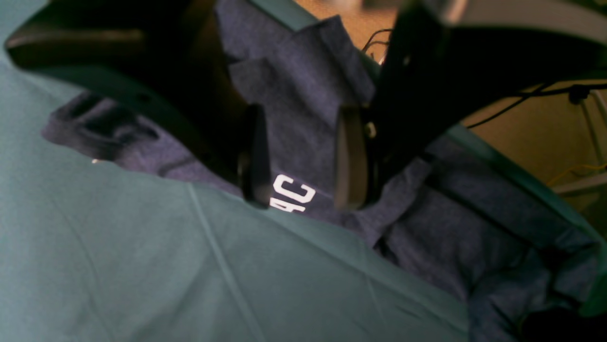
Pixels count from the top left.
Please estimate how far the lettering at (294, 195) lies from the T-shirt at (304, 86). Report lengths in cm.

9.4 cm

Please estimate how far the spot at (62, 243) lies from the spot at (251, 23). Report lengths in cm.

27.7 cm

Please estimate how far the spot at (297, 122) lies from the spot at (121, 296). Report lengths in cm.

25.7 cm

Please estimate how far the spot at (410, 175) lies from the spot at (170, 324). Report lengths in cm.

29.1 cm

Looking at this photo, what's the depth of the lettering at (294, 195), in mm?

226 mm

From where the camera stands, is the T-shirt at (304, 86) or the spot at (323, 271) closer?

the T-shirt at (304, 86)

